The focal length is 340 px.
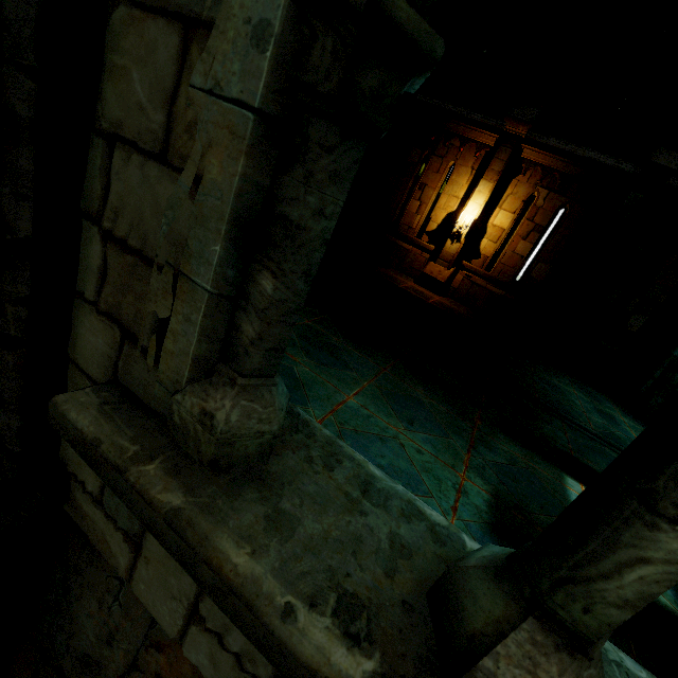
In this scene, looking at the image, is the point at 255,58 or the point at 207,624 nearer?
the point at 255,58

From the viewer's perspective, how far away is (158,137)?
0.91 metres

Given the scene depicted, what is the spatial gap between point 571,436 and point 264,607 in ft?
19.1

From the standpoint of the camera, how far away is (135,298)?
1.07 metres

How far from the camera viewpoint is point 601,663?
776 mm

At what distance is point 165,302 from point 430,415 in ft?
11.5

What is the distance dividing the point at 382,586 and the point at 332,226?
984 millimetres

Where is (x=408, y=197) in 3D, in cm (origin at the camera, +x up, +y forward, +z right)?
(524, 1257, 257)

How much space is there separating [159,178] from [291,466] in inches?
38.3

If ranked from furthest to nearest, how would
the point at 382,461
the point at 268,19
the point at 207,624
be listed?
1. the point at 382,461
2. the point at 207,624
3. the point at 268,19

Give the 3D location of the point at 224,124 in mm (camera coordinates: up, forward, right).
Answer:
(505, 798, -271)

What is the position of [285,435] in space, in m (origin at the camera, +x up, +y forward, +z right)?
(-0.37, 1.29, -0.20)

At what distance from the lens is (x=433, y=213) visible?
11.8 meters

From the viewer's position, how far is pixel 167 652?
1.44 metres

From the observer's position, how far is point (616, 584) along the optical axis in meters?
0.65

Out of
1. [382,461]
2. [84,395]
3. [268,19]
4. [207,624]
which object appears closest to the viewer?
[268,19]

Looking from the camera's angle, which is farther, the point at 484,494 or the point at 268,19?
the point at 484,494

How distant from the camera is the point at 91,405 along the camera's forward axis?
106cm

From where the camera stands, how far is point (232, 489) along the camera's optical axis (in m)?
1.00

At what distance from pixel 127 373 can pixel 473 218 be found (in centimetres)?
1166

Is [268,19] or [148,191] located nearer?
[268,19]

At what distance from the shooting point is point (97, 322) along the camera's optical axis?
1200mm

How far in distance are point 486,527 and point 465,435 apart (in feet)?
4.11
